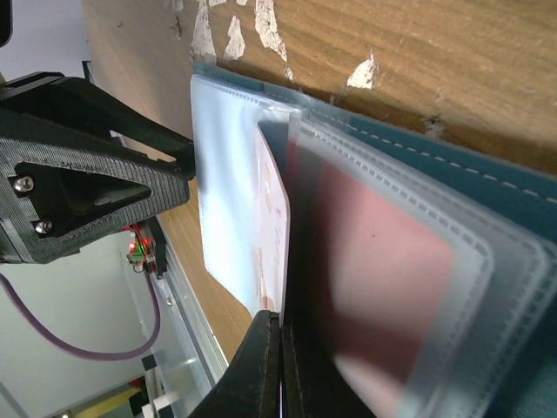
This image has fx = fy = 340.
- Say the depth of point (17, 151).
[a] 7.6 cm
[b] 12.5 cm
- b
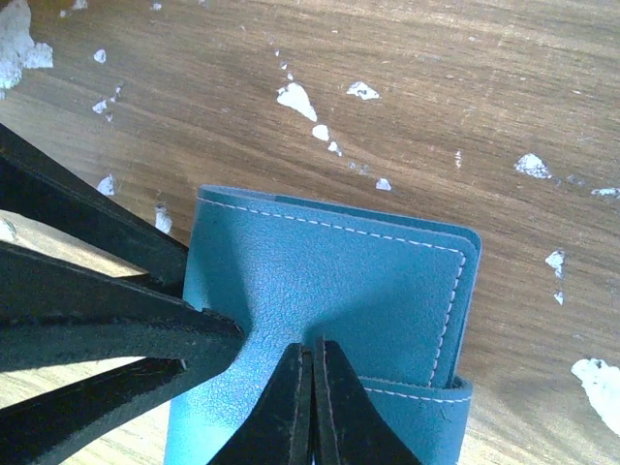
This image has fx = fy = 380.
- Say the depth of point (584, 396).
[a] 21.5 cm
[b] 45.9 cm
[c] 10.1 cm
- c
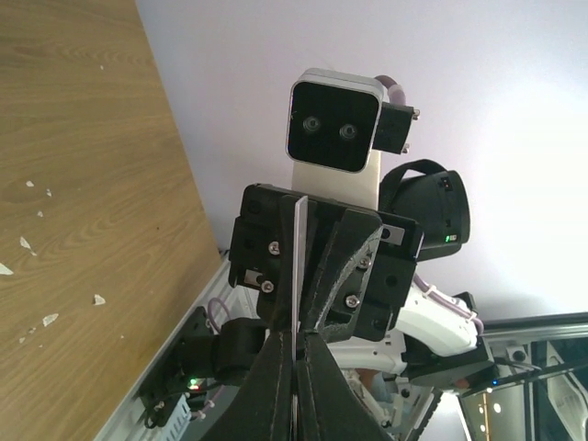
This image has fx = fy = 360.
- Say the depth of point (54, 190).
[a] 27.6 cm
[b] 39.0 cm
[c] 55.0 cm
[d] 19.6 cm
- b
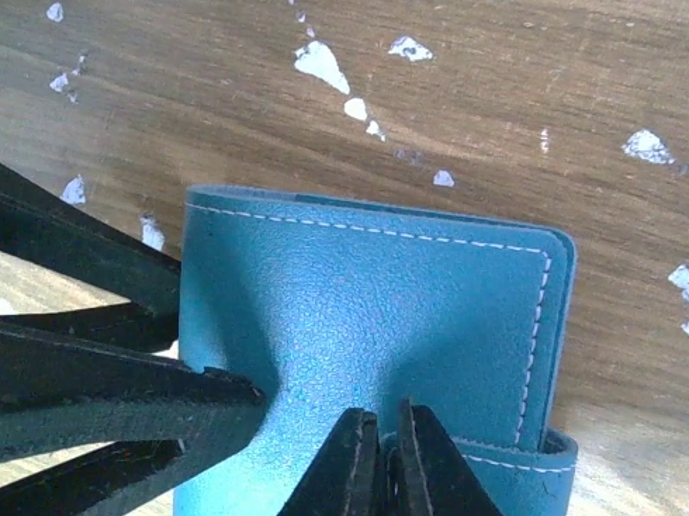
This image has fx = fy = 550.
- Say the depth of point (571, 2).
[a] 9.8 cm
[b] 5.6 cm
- a
